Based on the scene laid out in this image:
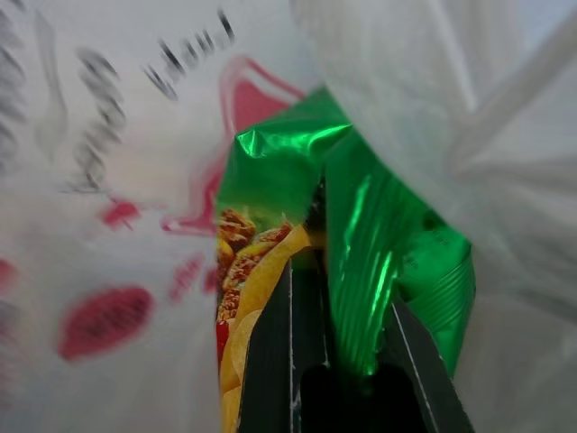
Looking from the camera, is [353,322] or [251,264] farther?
[251,264]

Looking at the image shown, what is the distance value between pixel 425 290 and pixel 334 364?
0.139ft

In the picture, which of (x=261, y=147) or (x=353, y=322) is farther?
(x=261, y=147)

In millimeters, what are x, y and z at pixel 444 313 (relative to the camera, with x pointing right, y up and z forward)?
(44, -27, 96)

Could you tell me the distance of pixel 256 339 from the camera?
0.07 m

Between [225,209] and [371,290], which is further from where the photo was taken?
[225,209]

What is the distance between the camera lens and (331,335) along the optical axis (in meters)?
0.07

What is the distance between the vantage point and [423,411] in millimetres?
58

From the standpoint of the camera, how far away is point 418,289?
9.1 centimetres

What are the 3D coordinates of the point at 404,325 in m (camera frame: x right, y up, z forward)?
(0.022, -0.020, 0.063)

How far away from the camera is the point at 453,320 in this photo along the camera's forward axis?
0.323ft

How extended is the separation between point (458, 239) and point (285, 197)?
51 millimetres

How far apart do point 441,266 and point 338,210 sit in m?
0.04

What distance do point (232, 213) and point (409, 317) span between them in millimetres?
72

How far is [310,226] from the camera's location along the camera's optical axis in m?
0.10

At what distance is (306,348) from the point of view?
60mm

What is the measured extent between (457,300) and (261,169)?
0.07 meters

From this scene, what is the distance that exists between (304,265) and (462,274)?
0.05m

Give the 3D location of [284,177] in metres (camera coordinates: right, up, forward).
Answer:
(0.001, 0.012, 0.112)

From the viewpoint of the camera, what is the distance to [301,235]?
0.321ft

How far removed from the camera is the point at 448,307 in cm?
9.6
